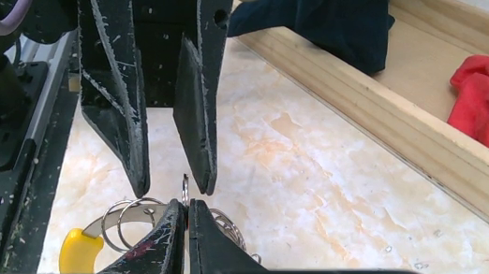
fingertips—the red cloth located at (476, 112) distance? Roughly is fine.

0.35 metres

